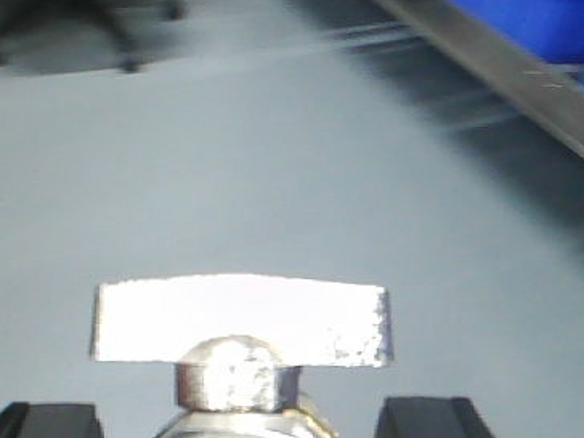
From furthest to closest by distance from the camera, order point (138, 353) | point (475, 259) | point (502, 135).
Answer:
point (502, 135) → point (475, 259) → point (138, 353)

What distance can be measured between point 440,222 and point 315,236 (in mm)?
288

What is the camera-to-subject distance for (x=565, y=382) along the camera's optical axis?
1.481m

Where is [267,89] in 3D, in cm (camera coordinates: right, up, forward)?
(-6.9, 36.1, 220.0)

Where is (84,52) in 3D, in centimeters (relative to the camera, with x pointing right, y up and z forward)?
(-60.4, 48.6, 226.9)

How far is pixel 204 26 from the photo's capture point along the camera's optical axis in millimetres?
2525

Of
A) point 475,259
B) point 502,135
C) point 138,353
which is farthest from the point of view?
point 502,135

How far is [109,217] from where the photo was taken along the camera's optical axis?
66.59 inches

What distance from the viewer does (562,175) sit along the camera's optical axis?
1.982 meters

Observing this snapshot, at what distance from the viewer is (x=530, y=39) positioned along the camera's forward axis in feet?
5.806

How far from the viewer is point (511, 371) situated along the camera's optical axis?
1.487 m

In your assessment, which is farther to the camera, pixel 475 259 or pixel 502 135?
pixel 502 135

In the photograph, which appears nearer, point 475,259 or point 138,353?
point 138,353

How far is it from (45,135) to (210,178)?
0.428 m

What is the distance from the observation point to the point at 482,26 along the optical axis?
6.176 feet

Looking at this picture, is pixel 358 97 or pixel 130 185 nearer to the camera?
pixel 130 185

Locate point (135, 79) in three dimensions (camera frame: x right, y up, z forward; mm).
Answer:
(-433, 388, 2172)

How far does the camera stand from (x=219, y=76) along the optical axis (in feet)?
7.298

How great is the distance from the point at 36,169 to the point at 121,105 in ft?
1.138

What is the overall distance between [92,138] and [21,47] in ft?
1.840

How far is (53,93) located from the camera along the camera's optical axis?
206.5 centimetres

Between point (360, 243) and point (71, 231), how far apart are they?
61.6cm

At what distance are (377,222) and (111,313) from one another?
5.486 ft
